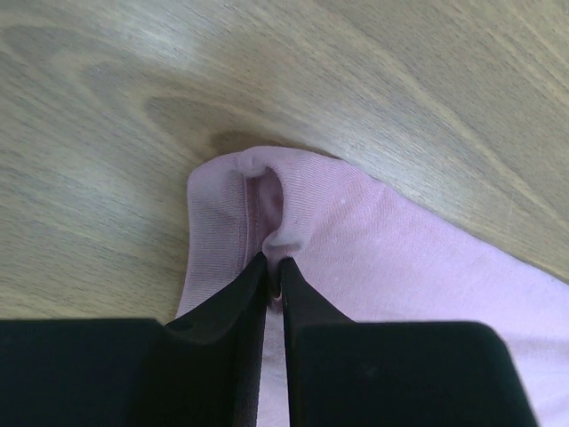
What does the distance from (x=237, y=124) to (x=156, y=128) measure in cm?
3.0

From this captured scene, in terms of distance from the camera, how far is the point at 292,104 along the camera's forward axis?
132 mm

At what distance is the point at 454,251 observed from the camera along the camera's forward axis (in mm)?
170

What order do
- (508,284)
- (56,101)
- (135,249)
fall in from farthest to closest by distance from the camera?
(508,284)
(135,249)
(56,101)

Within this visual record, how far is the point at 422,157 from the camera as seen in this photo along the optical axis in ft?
0.495

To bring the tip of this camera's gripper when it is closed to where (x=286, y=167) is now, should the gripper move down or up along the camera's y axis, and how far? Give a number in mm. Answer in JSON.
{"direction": "up", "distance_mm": 35}

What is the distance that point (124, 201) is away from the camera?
0.432 feet

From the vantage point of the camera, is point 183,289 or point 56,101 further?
point 183,289

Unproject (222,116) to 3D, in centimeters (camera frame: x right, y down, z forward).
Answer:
(-2.4, -3.8, 12.8)

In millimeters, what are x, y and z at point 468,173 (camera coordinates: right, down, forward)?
(83, -21, 158)

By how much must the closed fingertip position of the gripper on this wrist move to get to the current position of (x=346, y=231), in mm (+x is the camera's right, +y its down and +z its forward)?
(32, -10, 2)

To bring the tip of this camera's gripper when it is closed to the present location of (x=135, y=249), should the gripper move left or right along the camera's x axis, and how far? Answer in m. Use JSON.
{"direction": "left", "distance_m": 0.055}

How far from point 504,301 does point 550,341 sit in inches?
2.14

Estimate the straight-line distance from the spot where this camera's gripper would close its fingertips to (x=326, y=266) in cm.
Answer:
2.6

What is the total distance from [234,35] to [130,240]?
86mm

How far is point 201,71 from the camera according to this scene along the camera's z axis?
0.122m

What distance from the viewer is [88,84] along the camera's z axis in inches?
4.57

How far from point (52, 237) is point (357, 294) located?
0.432 feet

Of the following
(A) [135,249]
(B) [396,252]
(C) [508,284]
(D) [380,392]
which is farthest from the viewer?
(C) [508,284]

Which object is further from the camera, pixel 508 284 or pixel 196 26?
pixel 508 284

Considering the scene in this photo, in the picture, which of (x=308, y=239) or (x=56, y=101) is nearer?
(x=56, y=101)

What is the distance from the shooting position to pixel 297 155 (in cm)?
13.3

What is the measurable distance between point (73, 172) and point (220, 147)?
0.053 m

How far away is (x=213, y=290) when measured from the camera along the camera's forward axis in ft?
0.488

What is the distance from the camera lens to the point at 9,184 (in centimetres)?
12.2

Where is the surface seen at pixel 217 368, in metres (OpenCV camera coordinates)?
(-0.010, 0.021, 0.048)
